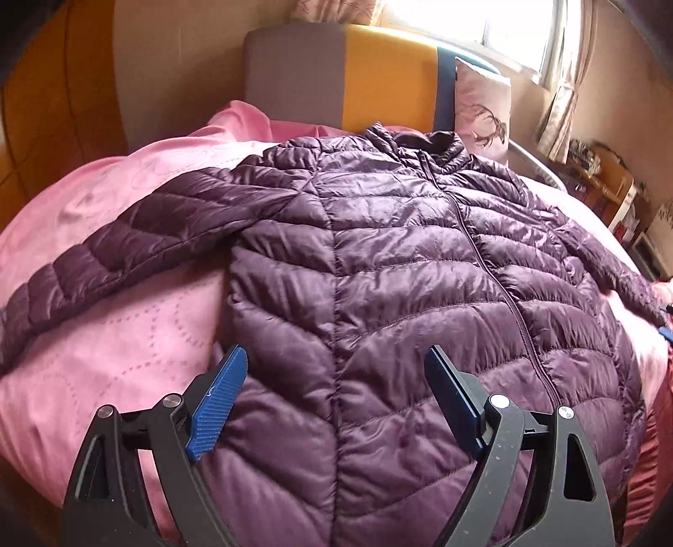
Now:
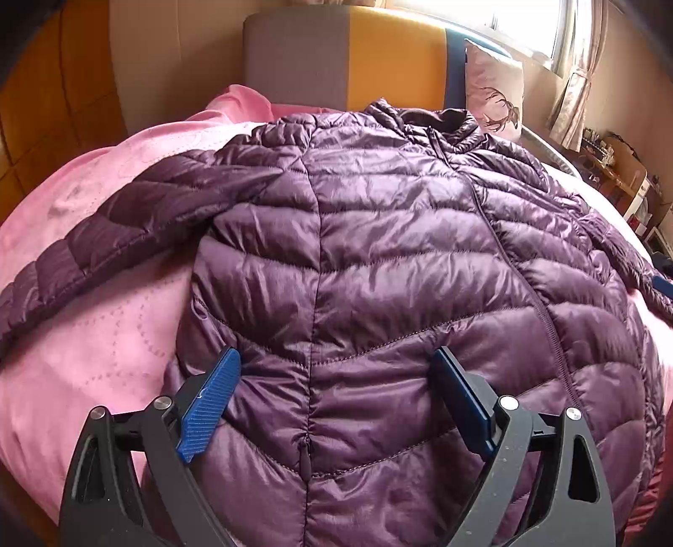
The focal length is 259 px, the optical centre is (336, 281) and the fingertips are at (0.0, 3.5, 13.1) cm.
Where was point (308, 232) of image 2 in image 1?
[325, 244]
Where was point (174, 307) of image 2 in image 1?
[210, 305]
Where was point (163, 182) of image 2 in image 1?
[189, 196]
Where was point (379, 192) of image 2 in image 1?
[379, 212]
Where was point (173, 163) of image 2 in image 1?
[194, 179]
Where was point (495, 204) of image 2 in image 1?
[476, 220]
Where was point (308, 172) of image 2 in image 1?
[319, 194]
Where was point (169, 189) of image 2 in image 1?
[197, 204]
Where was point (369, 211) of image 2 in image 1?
[371, 228]
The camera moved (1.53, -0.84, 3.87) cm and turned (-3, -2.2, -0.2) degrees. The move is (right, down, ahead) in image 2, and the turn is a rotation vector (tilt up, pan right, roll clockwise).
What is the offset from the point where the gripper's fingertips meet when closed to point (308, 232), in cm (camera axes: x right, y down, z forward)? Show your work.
Same point in image 1: (325, 244)
Lens distortion: small
Without the rotation = (325, 244) rotated by (3, 2.2, 0.2) degrees = (335, 230)
Disparity in x = 335 - 308 = 27 px
Pixels from centre = 335 - 336 = -1 px
Depth = (focal length * move right - pixels from centre * move ahead) / disparity = (259 * 1.53 - (-1) * 3.87) / 27 = (396.27 - (-3.87)) / 27 = 400.14 / 27 = 14.8 cm
Right of the camera = (x - centre x) * depth / focal length = (308 - 336) * 14.8 / 259 = -1.6 cm
Down from the camera = (y - centre y) * depth / focal length = (232 - 281) * 14.8 / 259 = -2.8 cm
Offset = (right, down, depth) - fingertips = (-1.6, -2.8, 14.8) - (0.0, 3.5, 13.1) = (-1.6, -6.3, 1.7) cm
If I closed now, would that point be between the fingertips? no
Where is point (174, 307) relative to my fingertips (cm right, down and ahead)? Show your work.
Same point in image 1: (210, 305)
Lens distortion: too large to triangulate
Depth ≈ 14.0 cm
Right of the camera ≈ -10.2 cm
Down from the camera ≈ 1.7 cm
Offset = (right, down, depth) - fingertips = (-10.2, 1.7, 14.0) - (0.0, 3.5, 13.1) = (-10.2, -1.8, 0.9) cm
If I closed now, would that point be between the fingertips? no
